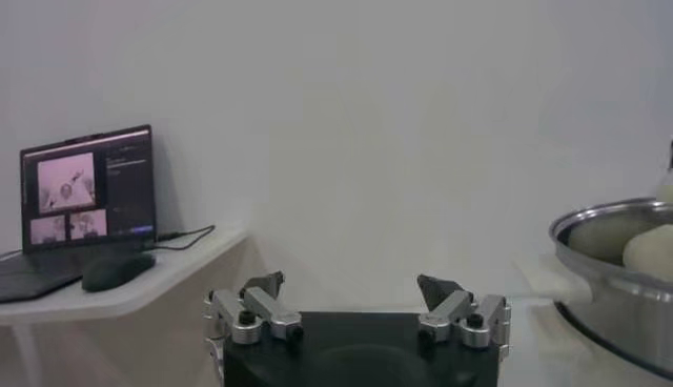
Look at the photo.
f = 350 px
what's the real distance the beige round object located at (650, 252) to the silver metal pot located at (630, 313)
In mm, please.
168 mm
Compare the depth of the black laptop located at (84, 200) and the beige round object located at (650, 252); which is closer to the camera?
the beige round object
